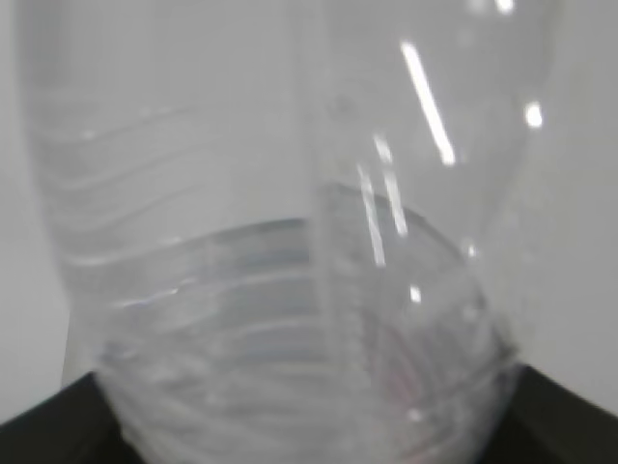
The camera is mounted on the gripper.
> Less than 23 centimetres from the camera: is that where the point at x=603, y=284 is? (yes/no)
no
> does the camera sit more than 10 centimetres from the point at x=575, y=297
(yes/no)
yes
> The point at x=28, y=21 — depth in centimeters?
Roughly 35.8 centimetres.
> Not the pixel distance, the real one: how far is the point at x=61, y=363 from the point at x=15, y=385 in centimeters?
~5.5 centimetres
